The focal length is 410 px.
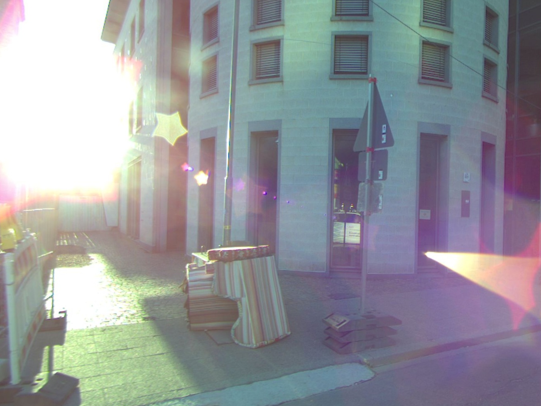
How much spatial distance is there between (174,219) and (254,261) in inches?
775

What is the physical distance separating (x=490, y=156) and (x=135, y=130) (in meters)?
13.4

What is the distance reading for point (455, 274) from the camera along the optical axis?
8.74 m

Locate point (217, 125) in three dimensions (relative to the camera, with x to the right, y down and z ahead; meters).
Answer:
(-1.26, -1.81, 10.14)

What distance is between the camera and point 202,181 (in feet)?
36.2

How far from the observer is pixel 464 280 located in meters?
8.03

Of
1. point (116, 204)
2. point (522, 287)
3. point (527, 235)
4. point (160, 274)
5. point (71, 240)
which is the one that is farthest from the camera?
point (116, 204)

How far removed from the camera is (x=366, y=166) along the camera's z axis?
4.60m

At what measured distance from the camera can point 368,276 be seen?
8476 millimetres

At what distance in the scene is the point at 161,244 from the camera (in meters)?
14.3

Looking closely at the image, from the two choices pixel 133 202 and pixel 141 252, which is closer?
pixel 141 252

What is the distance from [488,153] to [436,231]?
2.67 meters

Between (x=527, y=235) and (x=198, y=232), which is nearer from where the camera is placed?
(x=198, y=232)

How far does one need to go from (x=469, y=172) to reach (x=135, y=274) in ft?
25.3

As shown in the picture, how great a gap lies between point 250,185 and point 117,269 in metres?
3.44

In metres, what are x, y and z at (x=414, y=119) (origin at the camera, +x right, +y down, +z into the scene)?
(3.17, -1.75, 8.69)

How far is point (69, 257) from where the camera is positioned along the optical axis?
38.7ft

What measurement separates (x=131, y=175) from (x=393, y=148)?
40.6ft

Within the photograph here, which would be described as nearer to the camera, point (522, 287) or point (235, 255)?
point (235, 255)

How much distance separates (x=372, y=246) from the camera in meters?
8.62

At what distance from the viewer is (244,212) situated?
9.55 metres

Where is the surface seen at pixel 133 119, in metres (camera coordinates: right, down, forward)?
(-5.76, -3.40, 18.05)

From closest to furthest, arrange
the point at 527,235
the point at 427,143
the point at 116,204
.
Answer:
the point at 427,143 < the point at 527,235 < the point at 116,204
